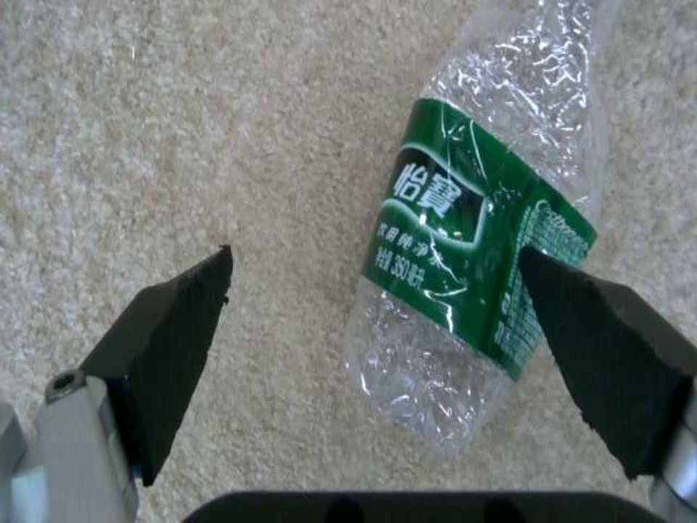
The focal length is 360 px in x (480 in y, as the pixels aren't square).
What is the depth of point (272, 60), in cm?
17.0
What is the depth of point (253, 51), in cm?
17.1
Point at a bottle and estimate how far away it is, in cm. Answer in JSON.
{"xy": [497, 175], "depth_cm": 11.8}
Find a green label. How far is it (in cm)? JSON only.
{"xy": [465, 204], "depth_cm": 11.8}
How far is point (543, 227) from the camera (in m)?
0.121
